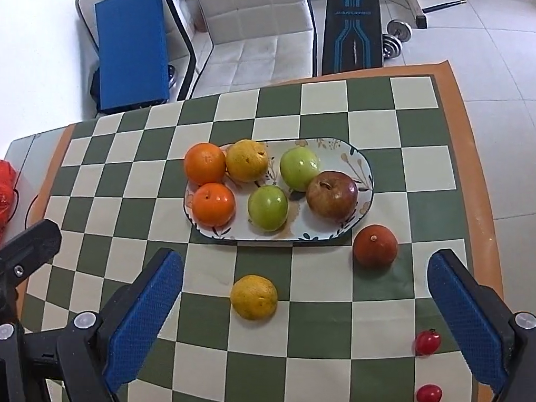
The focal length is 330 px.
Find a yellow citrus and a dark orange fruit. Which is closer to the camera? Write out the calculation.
Yellow citrus: pixel (247, 160), depth ≈ 42.8 cm
Dark orange fruit: pixel (376, 247), depth ≈ 35.2 cm
Comparison: 35.2 < 42.8
Closer: dark orange fruit
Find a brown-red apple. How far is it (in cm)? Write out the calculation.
Position in the image: (331, 194)
Opposite edges: (309, 183), (355, 207)
Size in pixels = √((355 - 309)² + (207 - 183)²) = 52 px
Actual size ≈ 6.2 cm
Distance from the camera = focal length × actual size / size in pixels = 330 × 6.2 / 52 = 39.3 cm
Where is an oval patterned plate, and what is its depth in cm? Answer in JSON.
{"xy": [362, 160], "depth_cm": 44.0}
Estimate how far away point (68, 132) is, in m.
0.636
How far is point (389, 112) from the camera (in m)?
0.507
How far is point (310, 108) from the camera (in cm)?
53.7
